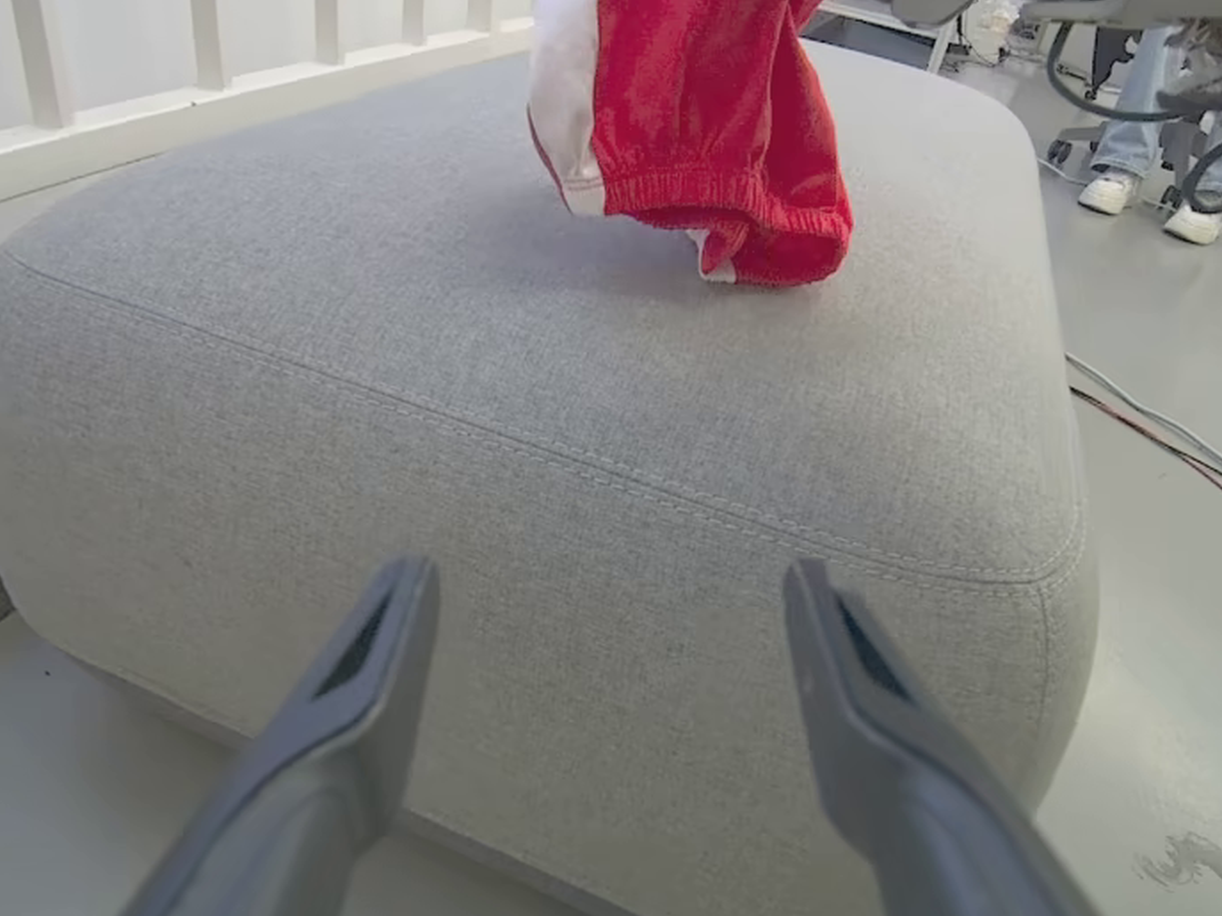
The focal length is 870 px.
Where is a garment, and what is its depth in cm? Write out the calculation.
Position in the image: (680, 123)
Endpoints: (528, 95), (825, 106)
Span in pixels = √((825 − 528)² + (106 − 95)²) = 297 px
True span ≈ 11.7 cm
Distance from the camera = focal length × true span / span in pixels = 870 × 11.7 / 297 = 34.3 cm
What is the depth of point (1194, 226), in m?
1.919
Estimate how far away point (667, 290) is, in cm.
37.6
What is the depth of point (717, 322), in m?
0.361
